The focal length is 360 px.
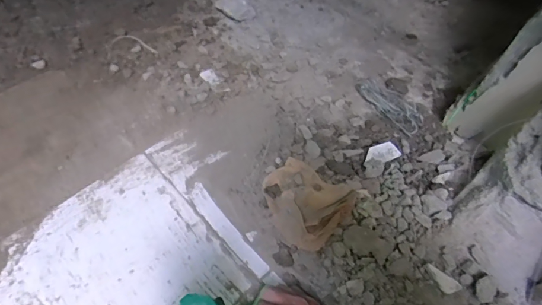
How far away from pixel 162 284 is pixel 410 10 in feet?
3.135

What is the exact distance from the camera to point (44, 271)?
0.522 meters

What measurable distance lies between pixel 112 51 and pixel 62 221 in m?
0.420

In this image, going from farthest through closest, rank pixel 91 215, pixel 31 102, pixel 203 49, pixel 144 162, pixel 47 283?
pixel 203 49
pixel 31 102
pixel 144 162
pixel 91 215
pixel 47 283

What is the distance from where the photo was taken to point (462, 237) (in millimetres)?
542

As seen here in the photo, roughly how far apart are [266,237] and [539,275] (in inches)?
16.21

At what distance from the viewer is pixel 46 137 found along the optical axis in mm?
670

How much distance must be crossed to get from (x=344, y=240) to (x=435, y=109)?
0.389m

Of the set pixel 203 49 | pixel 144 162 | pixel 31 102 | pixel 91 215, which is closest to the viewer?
pixel 91 215

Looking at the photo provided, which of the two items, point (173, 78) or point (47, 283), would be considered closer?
point (47, 283)

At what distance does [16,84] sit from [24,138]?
164 mm

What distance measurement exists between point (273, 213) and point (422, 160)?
291 millimetres

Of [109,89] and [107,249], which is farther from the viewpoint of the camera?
[109,89]

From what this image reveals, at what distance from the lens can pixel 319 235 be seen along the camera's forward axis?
0.545 m

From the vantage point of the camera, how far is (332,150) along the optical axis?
25.73 inches

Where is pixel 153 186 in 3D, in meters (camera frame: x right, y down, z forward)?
(-0.196, 0.056, 0.607)

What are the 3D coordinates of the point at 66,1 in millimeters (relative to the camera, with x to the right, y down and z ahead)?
(-528, -389, 934)

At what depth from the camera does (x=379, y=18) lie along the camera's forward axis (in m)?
0.996

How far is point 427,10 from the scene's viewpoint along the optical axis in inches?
41.63

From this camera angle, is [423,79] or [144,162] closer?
[144,162]

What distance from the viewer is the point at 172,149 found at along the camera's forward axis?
65.8cm

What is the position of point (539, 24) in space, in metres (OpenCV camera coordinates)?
(0.409, -0.195, 0.551)

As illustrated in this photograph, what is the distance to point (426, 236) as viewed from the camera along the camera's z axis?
54.4cm
